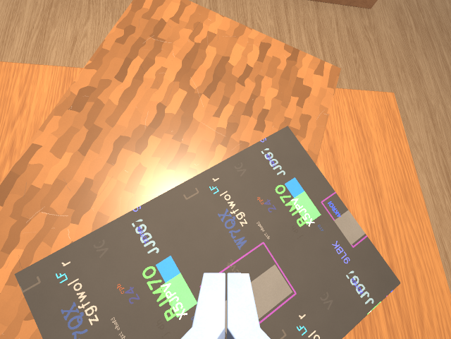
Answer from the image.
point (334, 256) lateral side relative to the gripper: Right
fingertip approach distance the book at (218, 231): 8.7 centimetres
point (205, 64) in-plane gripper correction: 2.3 centimetres to the left and 9.4 centimetres up
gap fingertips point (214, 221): 9.5 centimetres
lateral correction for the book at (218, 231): 0.7 centimetres to the left
